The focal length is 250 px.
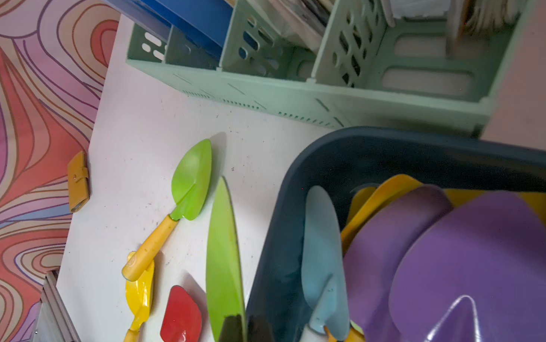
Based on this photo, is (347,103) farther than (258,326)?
Yes

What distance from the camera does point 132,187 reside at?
40.2 cm

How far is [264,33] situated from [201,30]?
5.8 cm

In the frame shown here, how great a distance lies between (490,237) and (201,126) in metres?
0.298

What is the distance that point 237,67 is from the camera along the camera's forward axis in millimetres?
210

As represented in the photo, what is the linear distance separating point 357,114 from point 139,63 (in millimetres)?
237

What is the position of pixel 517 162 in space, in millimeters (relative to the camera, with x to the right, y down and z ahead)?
(107, -3, 122)

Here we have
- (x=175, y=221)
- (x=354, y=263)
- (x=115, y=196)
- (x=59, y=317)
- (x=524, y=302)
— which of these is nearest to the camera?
(x=524, y=302)

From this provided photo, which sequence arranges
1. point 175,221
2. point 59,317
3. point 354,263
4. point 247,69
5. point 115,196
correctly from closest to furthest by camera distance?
point 354,263
point 247,69
point 175,221
point 115,196
point 59,317

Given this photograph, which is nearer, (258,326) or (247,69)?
(258,326)

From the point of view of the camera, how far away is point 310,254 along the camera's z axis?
0.634ft

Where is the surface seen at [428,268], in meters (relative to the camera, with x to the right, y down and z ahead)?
(0.085, 0.051, 0.145)

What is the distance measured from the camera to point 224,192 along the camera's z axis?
0.344 ft

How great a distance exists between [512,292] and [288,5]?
0.189m

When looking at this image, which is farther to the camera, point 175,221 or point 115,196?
point 115,196

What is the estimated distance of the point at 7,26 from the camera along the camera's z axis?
42.0 centimetres

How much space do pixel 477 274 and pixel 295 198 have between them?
4.16 inches

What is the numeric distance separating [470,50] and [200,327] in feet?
1.113

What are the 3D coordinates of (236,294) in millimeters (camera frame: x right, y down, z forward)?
(-14, 44, 93)

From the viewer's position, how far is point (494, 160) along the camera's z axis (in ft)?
0.418

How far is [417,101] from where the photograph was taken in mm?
122

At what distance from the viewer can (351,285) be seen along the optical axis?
0.174 metres

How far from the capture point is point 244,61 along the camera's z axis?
217 mm
